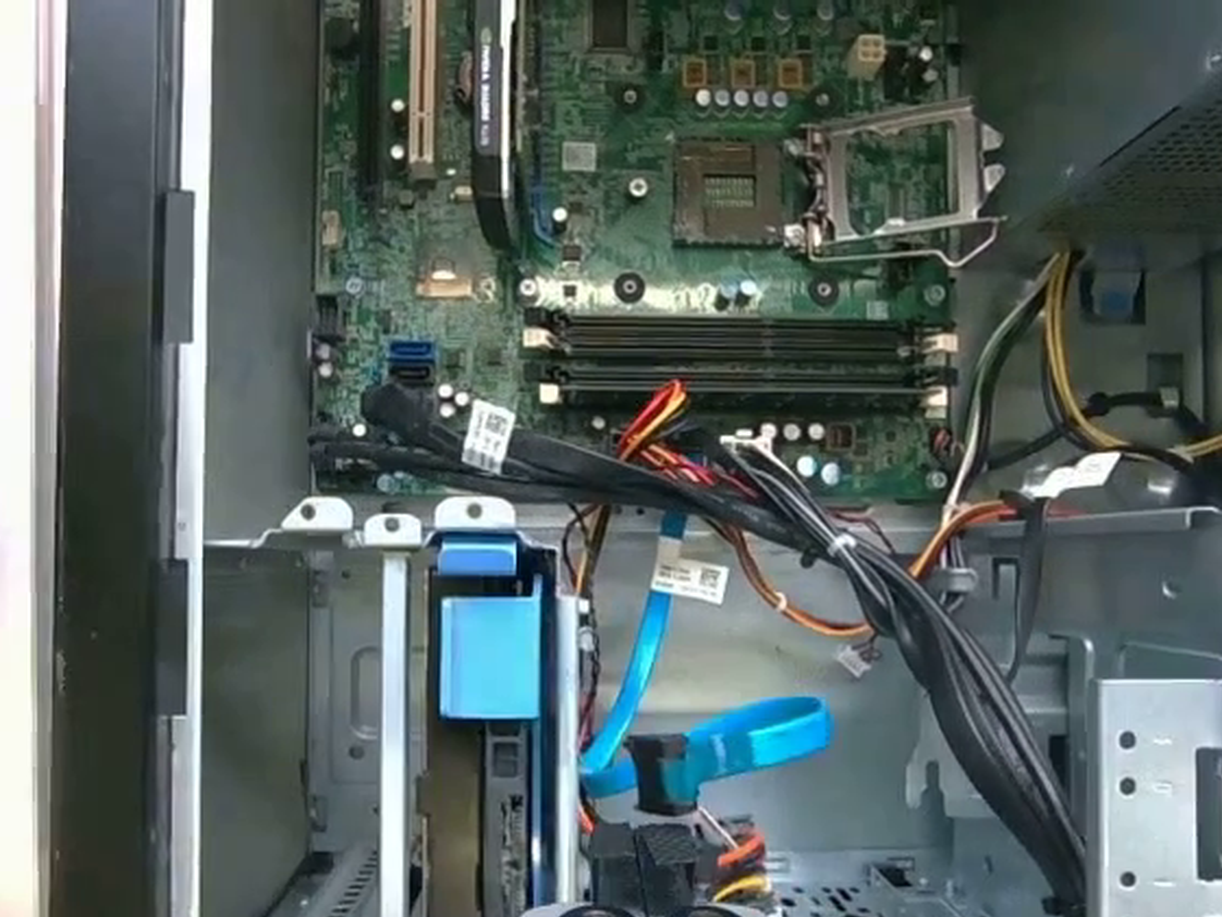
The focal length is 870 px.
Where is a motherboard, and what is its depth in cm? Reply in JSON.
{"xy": [589, 201], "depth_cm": 33.3}
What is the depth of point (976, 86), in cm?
32.4
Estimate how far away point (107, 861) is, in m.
0.168
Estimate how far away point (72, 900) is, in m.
0.168
